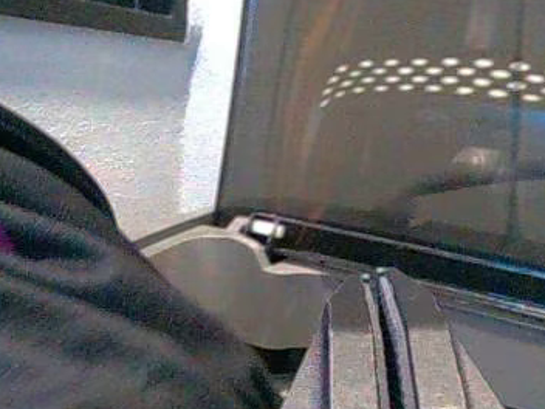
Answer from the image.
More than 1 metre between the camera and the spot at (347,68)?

nope

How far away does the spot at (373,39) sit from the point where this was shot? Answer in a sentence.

The spot at (373,39) lies at roughly 0.457 metres from the camera.

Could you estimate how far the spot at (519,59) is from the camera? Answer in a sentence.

The depth of the spot at (519,59) is 0.409 metres.

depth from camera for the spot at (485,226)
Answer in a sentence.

The spot at (485,226) has a depth from the camera of 0.440 metres.

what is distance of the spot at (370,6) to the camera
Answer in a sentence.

Seen from the camera, the spot at (370,6) lies at a depth of 0.453 metres.

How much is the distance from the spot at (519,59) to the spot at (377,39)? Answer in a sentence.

Between the spot at (519,59) and the spot at (377,39), the distance is 0.103 metres.

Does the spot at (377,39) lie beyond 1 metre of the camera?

nope

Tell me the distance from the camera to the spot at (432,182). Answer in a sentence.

The range from the camera to the spot at (432,182) is 0.454 metres.

